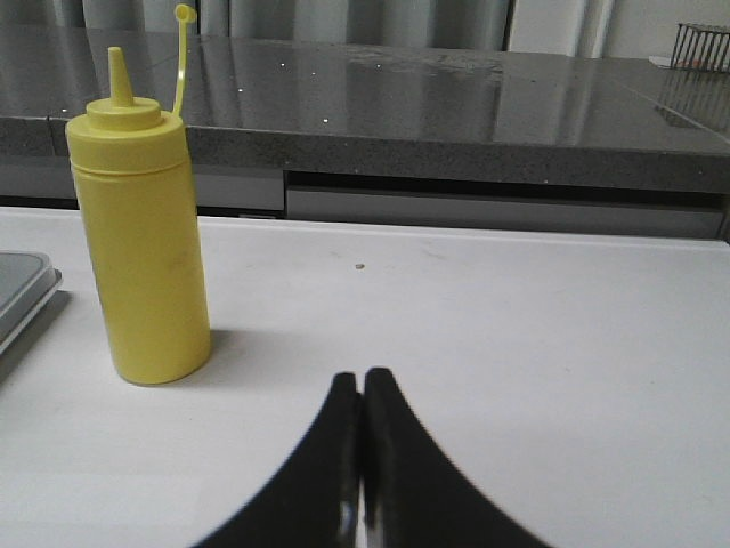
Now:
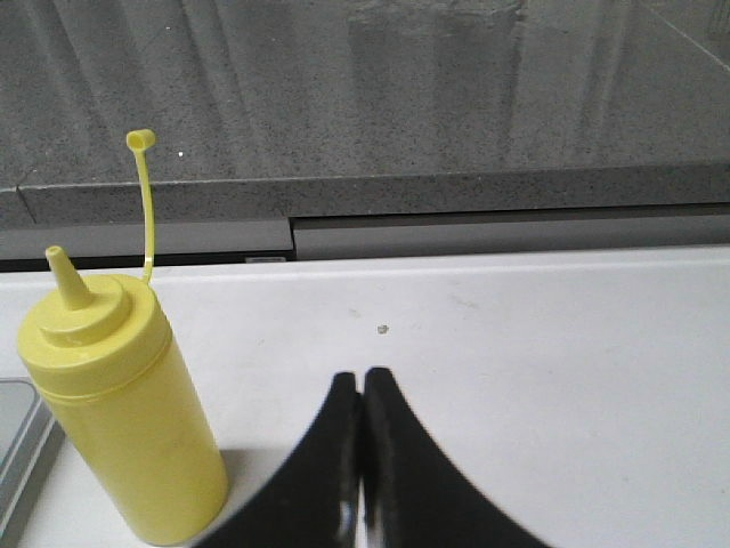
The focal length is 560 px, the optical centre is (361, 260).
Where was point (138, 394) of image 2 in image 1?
[159, 186]
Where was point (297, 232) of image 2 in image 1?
[289, 192]
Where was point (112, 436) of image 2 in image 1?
[130, 224]
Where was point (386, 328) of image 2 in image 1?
[362, 265]
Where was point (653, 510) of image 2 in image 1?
[589, 389]
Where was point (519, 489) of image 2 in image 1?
[472, 369]
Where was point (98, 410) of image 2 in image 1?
[125, 189]
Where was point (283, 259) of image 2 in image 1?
[273, 218]
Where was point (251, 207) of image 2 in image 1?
[252, 157]
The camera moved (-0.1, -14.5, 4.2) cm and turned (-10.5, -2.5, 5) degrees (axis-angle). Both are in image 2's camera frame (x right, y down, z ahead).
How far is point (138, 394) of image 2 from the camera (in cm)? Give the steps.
In image 1: (159, 186)
Lens distortion: small
Corrected for the turn = (159, 186) rotated by (10.5, 2.5, -5) degrees = (169, 98)
Shift in y = 98 - 394 = -296 px
Pixels from centre = 98 - 260 = -162 px
Depth = (focal length · move down - pixels from centre · move ahead) / shift = (560 · (-14.5) - (-162) · 4.2) / (-296) = (-8120 - (-680.4)) / (-296) = -7439.6 / (-296) = 25.1 cm
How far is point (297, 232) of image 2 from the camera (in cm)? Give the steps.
In image 1: (289, 192)
Lens distortion: small
Corrected for the turn = (289, 192) rotated by (10.5, 2.5, -5) degrees = (301, 91)
Shift in y = 91 - 232 = -141 px
Pixels from centre = 91 - 260 = -169 px
Depth = (focal length · move down - pixels from centre · move ahead) / shift = (560 · (-14.5) - (-169) · 4.2) / (-141) = (-8120 - (-709.8)) / (-141) = -7410.2 / (-141) = 52.6 cm
